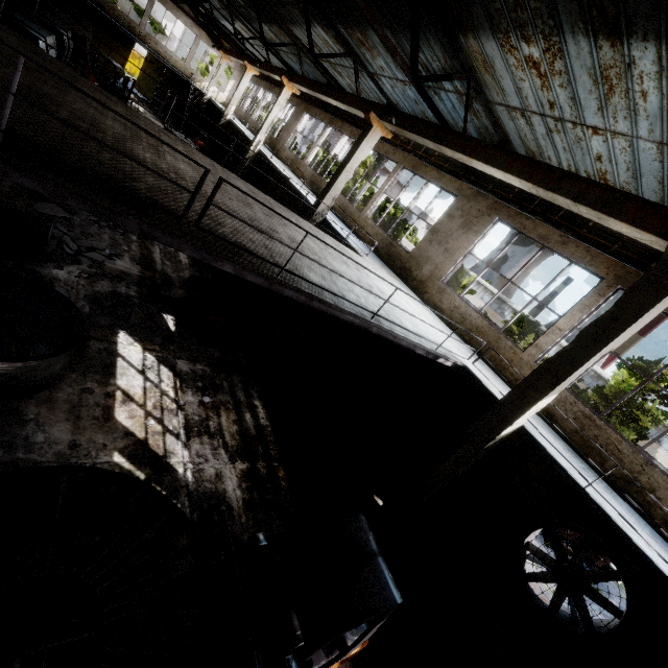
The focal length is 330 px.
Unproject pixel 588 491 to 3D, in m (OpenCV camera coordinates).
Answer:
(4.36, 2.70, 5.73)

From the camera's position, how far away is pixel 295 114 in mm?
23672

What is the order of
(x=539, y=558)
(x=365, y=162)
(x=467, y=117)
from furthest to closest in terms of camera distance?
(x=365, y=162), (x=467, y=117), (x=539, y=558)

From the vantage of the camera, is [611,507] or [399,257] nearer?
[611,507]

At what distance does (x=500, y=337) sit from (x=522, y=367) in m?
1.07

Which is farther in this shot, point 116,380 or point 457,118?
point 457,118

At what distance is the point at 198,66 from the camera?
2115 inches

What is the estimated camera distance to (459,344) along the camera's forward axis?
952 centimetres

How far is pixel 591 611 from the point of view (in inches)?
471

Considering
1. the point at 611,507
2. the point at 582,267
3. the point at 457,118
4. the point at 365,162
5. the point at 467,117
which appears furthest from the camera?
the point at 365,162

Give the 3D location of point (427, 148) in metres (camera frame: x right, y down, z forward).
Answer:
(3.82, -7.58, 13.67)

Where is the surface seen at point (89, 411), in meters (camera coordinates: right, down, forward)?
(-4.15, 1.32, 5.67)

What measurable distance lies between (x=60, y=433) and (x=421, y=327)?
22.9 ft

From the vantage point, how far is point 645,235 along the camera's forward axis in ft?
18.5

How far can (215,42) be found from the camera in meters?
32.5

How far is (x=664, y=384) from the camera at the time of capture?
19.4m

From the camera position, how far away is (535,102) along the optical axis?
7.97 meters

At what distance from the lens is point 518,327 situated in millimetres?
24719

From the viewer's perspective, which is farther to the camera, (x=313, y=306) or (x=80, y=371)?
(x=80, y=371)

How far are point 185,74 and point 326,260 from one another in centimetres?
3864

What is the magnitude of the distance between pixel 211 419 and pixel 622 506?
27.8ft

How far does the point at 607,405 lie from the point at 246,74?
108 feet

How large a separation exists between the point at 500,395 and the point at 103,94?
9600 mm
